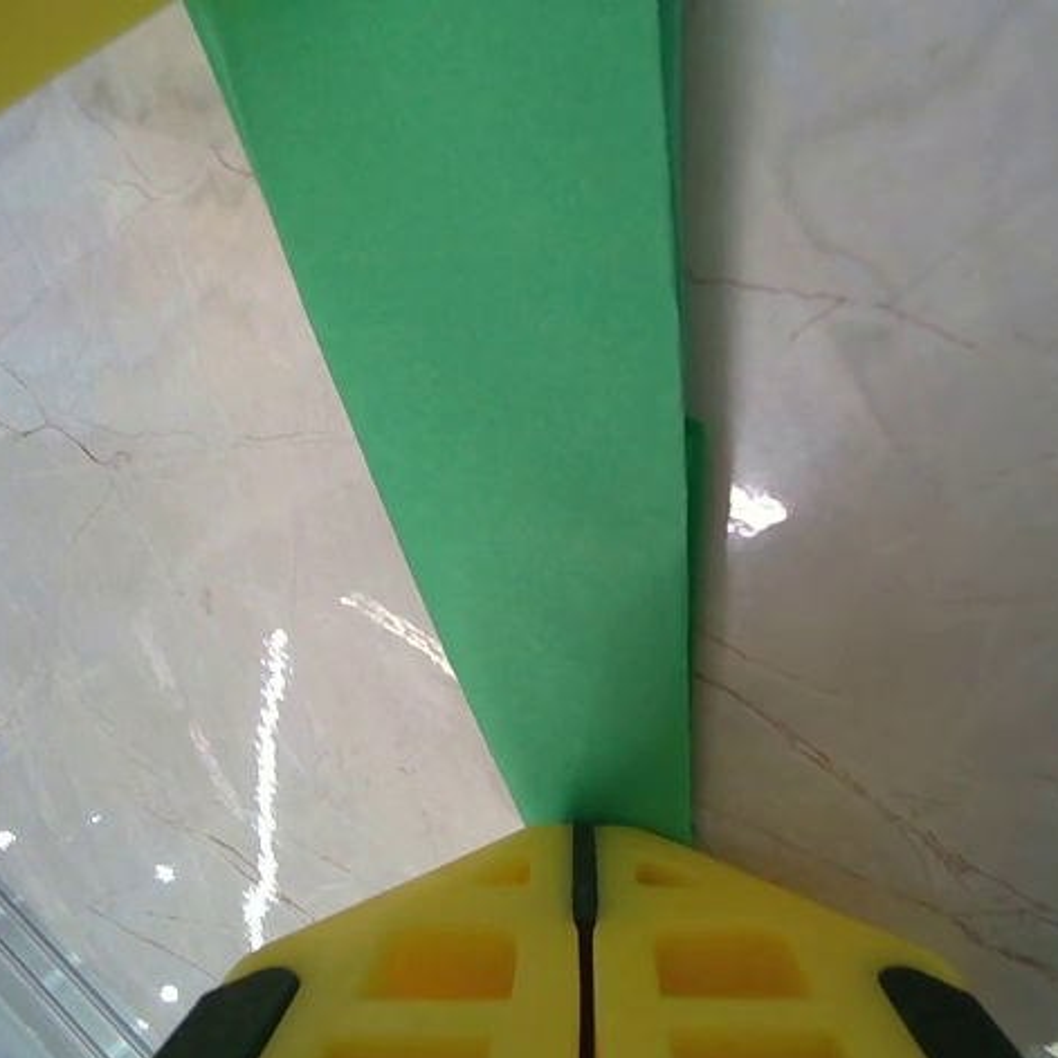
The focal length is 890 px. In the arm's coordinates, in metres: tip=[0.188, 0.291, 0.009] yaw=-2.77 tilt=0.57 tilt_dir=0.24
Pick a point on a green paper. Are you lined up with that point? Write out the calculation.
Green paper: at (461, 158)
Where the gripper would land: (601, 858)
Gap right in the image ≈ -0.009 m
Gap up in the image ≈ 0.070 m
Image right, in the arm's axes = (cos(yaw), sin(yaw)) = (cos(-2.77), sin(-2.77)) = (-0.932, -0.363)
Image up, in the arm's axes = (-sin(yaw), cos(yaw)) = (0.363, -0.932)
Move = gap right × image right + gap up × image up = -0.009 × (-0.932, -0.363) + 0.070 × (0.363, -0.932) = (0.034, -0.062) m
Goal = tip + move = (0.188, 0.291) + (0.034, -0.062) = (0.222, 0.229) m
Distance to move = √(0.034² + (-0.062)²) = 0.071 m
Lined up (within 0.02 m)? 0.071 ≥ 0.02, so no
